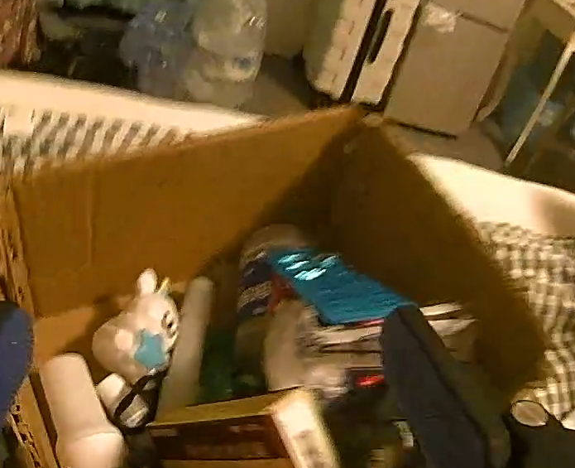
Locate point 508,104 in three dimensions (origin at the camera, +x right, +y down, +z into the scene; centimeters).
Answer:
(100.5, -53.9, 207.8)

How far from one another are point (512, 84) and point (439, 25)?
2.050 ft

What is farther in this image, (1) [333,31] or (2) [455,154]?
(2) [455,154]

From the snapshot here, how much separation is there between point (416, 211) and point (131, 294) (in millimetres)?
212

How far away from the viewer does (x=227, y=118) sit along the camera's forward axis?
1.787 feet

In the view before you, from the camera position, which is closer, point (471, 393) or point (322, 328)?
point (471, 393)

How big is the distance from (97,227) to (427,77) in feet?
5.643

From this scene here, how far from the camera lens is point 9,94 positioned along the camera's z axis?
1.535 feet

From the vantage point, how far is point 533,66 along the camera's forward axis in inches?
74.63

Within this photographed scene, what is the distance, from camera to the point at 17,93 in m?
0.472

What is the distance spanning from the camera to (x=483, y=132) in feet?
7.012

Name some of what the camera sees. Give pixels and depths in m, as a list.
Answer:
- box (160, 218): 0.317 m

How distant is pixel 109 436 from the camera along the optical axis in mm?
264

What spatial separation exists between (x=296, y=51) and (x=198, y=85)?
0.656 metres

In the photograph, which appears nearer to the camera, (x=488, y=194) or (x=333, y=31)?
(x=488, y=194)

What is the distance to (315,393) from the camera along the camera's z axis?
27.5cm

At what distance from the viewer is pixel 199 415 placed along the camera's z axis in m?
0.253

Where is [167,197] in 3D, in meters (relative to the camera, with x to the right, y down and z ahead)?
(-0.074, -0.022, 0.309)
